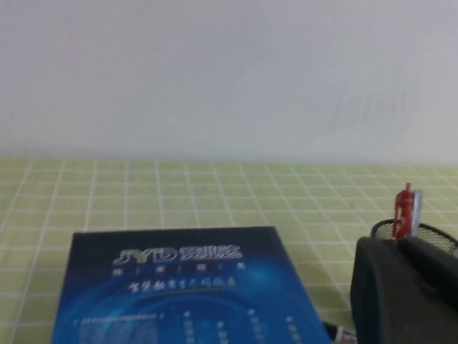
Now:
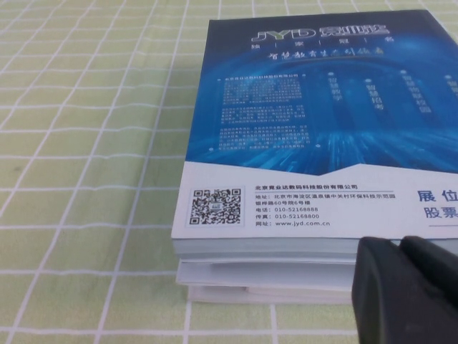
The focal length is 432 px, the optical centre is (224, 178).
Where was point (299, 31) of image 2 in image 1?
[161, 251]
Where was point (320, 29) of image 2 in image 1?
[181, 250]
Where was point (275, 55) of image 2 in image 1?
[135, 285]
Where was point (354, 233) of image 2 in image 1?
out of view
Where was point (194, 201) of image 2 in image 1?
out of view
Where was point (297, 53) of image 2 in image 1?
[157, 283]
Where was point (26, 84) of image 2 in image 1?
out of view
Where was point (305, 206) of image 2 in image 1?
out of view
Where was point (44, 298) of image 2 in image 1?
out of view
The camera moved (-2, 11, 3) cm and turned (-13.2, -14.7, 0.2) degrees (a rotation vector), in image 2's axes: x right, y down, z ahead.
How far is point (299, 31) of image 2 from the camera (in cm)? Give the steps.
Same point in image 1: (161, 251)
Lens distortion: small
Without the rotation = (161, 251) rotated by (13.2, 14.7, -0.2) degrees = (273, 150)
Shift in y = 150 - 31 = 119 px
Pixels from centre = 150 - 178 = -28 px
Depth = (focal length * move down - pixels from centre * move ahead) / shift = (432 * 11 - (-28) * 3) / 119 = (4752 - (-84)) / 119 = 4836 / 119 = 40.6 cm
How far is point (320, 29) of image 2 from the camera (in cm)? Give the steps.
Same point in image 1: (181, 250)
Lens distortion: small
Without the rotation = (181, 250) rotated by (13.2, 14.7, -0.2) degrees = (293, 149)
Shift in y = 149 - 29 = 120 px
Pixels from centre = 149 - 178 = -29 px
Depth = (focal length * move down - pixels from centre * move ahead) / shift = (432 * 11 - (-29) * 3) / 120 = (4752 - (-87)) / 120 = 4839 / 120 = 40.3 cm
